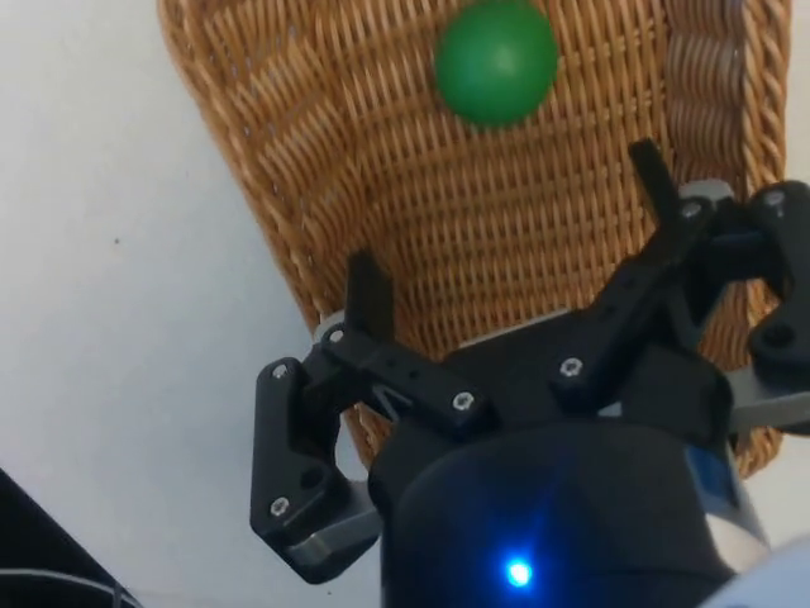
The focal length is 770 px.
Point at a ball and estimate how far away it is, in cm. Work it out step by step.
Pixel: (495, 62)
Edge pixels: (434, 63), (557, 63)
Apparent span = 557 − 434 = 123 px
True span ≈ 4.5 cm
Distance = focal length × true span / apparent span = 770 × 4.5 / 123 = 28.2 cm
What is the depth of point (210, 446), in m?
0.483
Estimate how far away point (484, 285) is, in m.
0.368
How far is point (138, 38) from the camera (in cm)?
31.8
